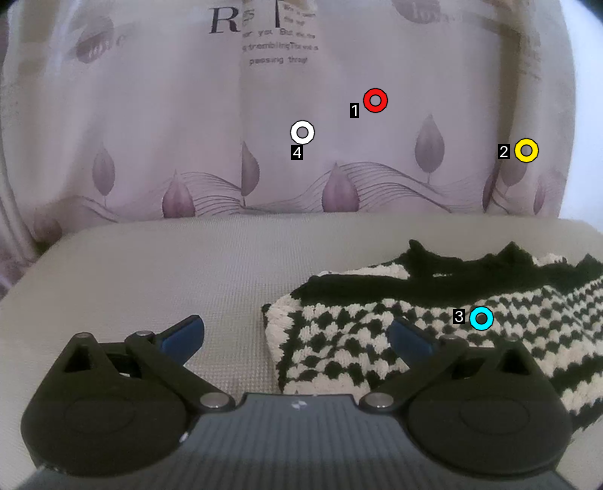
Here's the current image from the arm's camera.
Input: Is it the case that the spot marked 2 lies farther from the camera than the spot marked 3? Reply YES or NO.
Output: YES
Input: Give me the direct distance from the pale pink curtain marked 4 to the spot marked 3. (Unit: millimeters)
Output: 323
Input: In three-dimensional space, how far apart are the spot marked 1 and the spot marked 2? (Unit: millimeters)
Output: 324
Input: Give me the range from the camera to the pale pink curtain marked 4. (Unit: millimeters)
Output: 369
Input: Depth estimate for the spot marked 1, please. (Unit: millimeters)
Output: 350
